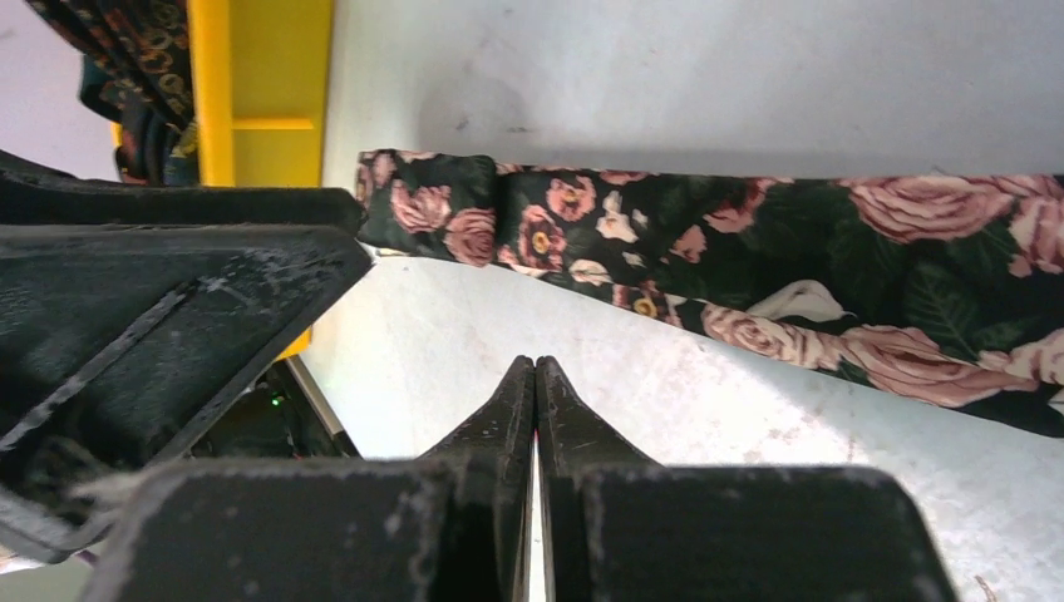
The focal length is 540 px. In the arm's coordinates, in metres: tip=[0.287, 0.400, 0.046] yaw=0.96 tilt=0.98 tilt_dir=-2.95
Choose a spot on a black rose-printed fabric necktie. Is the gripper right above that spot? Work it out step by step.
Black rose-printed fabric necktie: at (881, 281)
Spot straight below the gripper: (619, 335)
Gap right in the picture ≈ 0.074 m
Gap up in the picture ≈ 0.032 m
Picture right, in the arm's axes = (cos(yaw), sin(yaw)) = (cos(0.96), sin(0.96)) = (0.574, 0.819)
Picture up, in the arm's axes = (-sin(yaw), cos(yaw)) = (-0.819, 0.574)
Move = gap right · picture right + gap up · picture up = 0.074 · (0.574, 0.819) + 0.032 · (-0.819, 0.574) = (0.016, 0.079) m
Goal = tip + move = (0.287, 0.400) + (0.016, 0.079) = (0.303, 0.479) m
Distance to move = √(0.016² + 0.079²) = 0.081 m
Lined up (within 0.02 m)? 0.081 ≥ 0.02, so no
